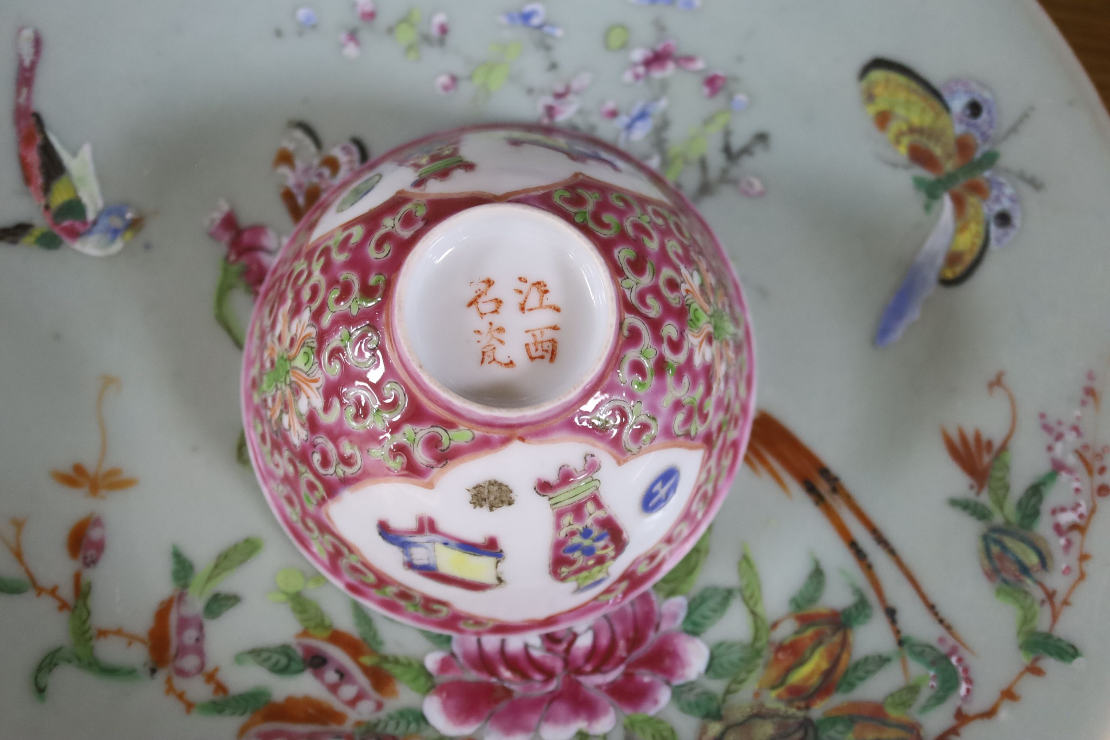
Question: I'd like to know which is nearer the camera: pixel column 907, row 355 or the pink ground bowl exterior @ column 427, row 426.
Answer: I'd say the pink ground bowl exterior @ column 427, row 426.

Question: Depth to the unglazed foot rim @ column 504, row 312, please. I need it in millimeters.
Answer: Roughly 203 millimeters.

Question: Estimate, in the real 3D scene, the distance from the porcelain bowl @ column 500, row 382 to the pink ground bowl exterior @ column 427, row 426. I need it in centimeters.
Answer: It's about 1.6 centimeters.

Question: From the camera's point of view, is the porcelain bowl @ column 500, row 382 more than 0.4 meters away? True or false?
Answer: false

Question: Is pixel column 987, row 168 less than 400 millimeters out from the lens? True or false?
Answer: true

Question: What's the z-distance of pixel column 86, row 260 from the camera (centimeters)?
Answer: 26.5 centimeters or so.

